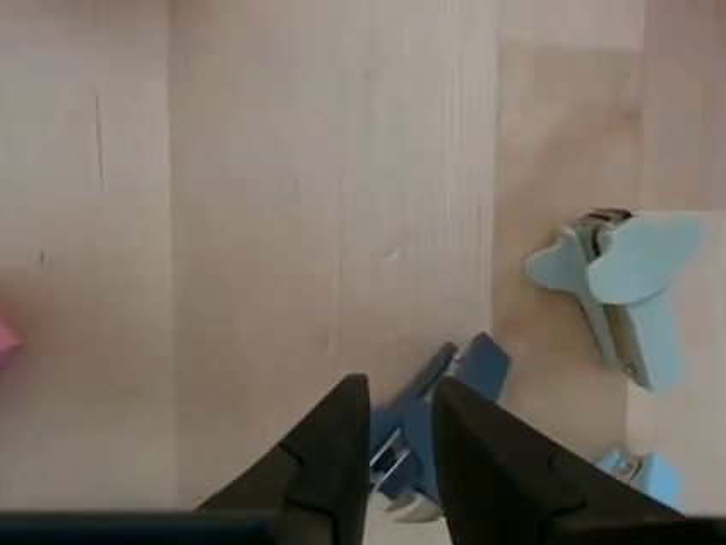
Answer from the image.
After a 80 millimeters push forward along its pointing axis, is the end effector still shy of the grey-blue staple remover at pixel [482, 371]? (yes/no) No
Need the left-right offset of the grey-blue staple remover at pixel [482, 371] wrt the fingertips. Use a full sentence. Laterally, the grey-blue staple remover at pixel [482, 371] lies away from the gripper tips by 2.7 centimeters to the right.
